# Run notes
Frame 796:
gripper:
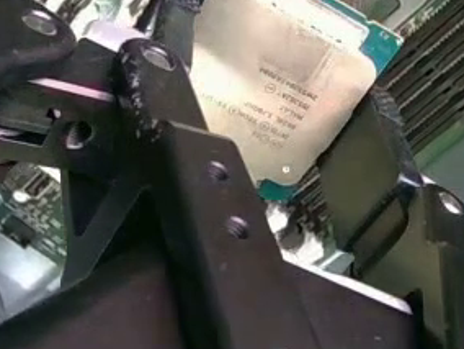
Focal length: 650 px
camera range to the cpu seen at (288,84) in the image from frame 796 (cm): 14.6
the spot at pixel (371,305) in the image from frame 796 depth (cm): 9.4
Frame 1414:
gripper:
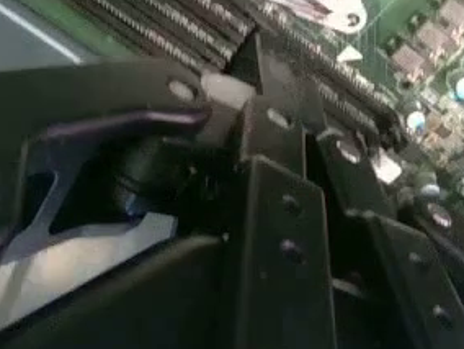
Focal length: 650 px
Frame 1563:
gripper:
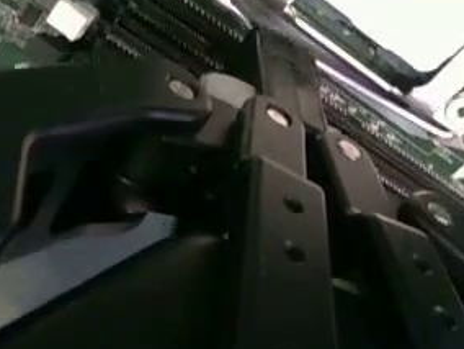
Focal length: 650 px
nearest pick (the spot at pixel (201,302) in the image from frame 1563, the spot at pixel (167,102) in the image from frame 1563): spot at pixel (201,302) in the image from frame 1563
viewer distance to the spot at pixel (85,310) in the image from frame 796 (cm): 7.0
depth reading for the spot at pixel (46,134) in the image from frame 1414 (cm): 8.9
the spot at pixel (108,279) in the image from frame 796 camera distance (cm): 7.6
